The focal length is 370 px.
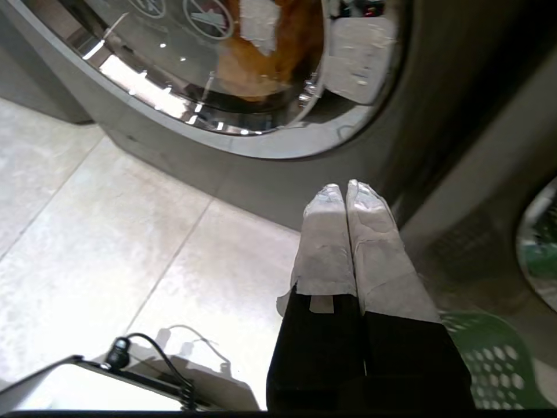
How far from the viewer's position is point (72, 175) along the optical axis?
1.092 meters

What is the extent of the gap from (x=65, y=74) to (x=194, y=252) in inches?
18.71

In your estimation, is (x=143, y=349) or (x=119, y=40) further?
(x=143, y=349)

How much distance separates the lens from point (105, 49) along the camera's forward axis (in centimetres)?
62.6

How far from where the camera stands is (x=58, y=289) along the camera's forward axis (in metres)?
0.975

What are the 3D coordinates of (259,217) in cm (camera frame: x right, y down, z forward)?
(-5.3, 2.3, 101.7)

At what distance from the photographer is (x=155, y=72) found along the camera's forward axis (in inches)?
24.49

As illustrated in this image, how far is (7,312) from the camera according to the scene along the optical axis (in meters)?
0.960

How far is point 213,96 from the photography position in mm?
604

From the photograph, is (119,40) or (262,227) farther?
(262,227)

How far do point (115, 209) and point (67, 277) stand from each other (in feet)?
0.655

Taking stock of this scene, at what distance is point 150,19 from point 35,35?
0.970ft

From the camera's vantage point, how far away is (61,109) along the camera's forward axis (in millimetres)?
1063

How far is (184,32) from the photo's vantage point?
0.494m

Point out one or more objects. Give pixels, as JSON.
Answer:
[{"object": "laundry basket", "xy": [486, 359]}]

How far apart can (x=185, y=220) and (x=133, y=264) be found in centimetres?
16.5

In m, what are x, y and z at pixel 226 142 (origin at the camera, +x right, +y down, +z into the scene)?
(-0.086, -0.110, 0.638)
